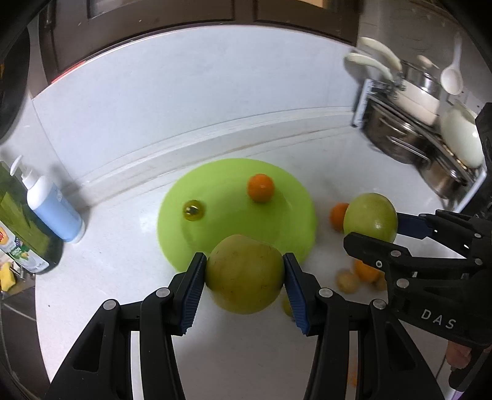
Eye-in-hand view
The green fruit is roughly 5 centimetres across.
